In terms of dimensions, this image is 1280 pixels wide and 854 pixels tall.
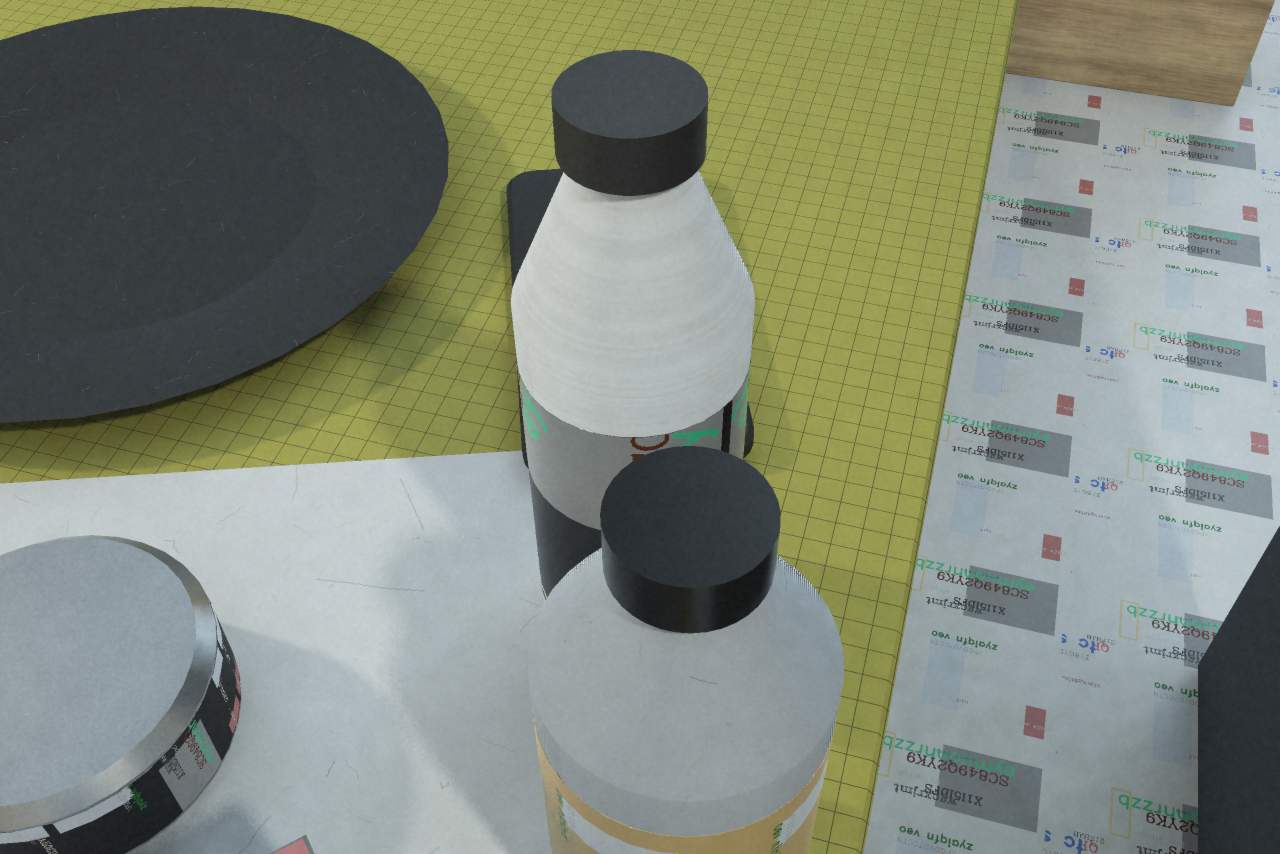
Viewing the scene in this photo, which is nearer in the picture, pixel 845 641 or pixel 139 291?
pixel 845 641

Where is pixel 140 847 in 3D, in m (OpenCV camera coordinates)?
(-0.125, 0.105, 0.322)

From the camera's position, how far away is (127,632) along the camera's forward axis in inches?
12.75

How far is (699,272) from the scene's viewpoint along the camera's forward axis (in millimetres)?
261

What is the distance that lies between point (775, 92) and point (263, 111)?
0.21 meters

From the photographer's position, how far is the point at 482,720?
346 millimetres

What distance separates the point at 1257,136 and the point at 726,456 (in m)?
2.14

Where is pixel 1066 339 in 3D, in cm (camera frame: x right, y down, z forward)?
(58.2, -11.9, 175.2)

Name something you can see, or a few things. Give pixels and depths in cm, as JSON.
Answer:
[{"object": "bottle", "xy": [684, 672], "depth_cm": 21.8}]

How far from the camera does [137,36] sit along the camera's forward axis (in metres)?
0.56

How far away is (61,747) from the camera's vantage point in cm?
30.2

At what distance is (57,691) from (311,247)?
0.671 feet

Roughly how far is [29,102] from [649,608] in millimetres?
442

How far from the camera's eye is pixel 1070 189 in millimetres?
1975

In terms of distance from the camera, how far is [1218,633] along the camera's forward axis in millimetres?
1352

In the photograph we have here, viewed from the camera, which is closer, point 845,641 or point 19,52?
point 845,641

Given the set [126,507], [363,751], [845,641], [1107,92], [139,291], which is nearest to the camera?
[363,751]

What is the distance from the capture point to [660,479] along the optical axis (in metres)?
0.22
